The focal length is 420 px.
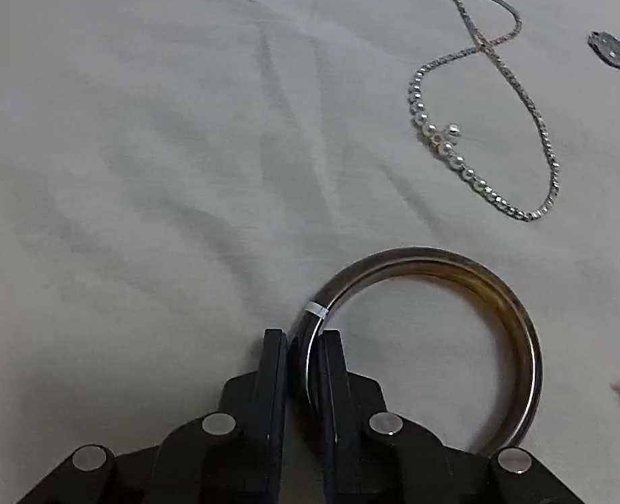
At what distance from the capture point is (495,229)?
0.484 feet

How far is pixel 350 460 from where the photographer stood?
2.96 inches

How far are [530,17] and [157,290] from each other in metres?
0.265

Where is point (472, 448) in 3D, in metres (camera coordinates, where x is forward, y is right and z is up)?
(0.116, 0.052, -0.063)

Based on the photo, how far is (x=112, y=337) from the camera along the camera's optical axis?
5.14 inches

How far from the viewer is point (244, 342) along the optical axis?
13.1 cm

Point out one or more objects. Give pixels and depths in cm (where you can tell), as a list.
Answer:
- bed (88, 112): 17.4 cm
- brown bangle (434, 324)

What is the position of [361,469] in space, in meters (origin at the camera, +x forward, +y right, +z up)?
(0.073, 0.010, -0.043)

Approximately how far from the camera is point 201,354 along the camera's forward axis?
0.129 meters

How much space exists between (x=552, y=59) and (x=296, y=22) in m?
0.148

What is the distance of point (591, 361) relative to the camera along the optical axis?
0.412 ft

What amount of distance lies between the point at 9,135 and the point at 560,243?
0.265 meters

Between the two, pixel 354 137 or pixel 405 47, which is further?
pixel 405 47

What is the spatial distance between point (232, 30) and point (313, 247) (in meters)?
0.133

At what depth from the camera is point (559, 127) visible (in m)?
0.170

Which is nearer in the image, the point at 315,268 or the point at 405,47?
the point at 315,268

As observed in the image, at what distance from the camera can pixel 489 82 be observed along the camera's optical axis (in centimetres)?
18.0

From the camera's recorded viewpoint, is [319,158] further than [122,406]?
Yes
